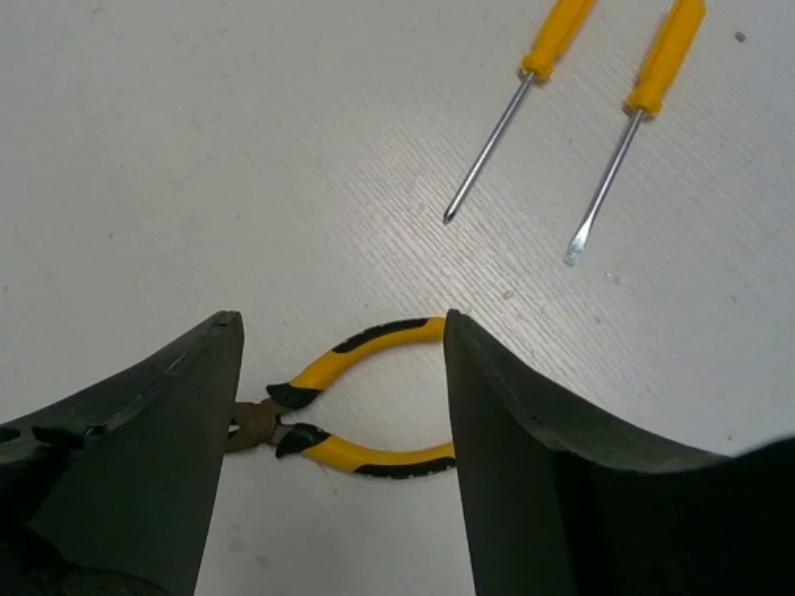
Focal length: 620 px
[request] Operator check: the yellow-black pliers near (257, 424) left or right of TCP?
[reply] left
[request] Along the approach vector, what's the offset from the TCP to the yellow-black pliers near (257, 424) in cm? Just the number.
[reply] 4.8
